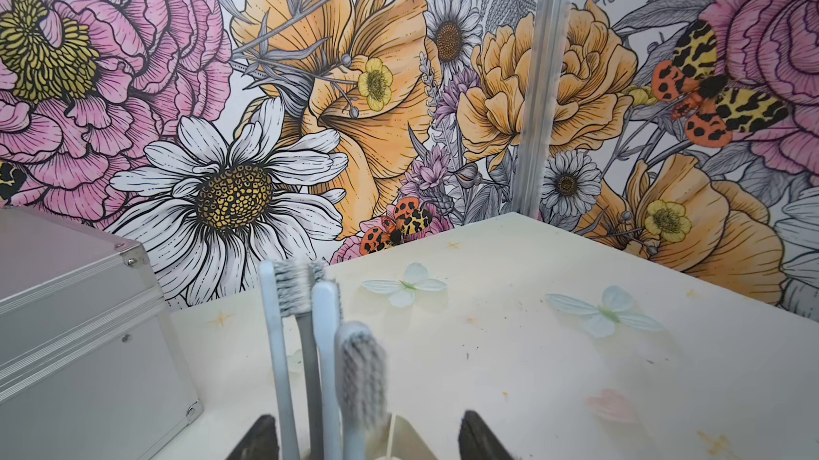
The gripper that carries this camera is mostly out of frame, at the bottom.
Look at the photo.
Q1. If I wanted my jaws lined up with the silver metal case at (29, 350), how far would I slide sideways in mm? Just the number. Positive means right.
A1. -197

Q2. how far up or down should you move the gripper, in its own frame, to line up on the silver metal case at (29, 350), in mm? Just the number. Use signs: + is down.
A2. 47

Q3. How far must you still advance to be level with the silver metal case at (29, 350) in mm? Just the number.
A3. 81

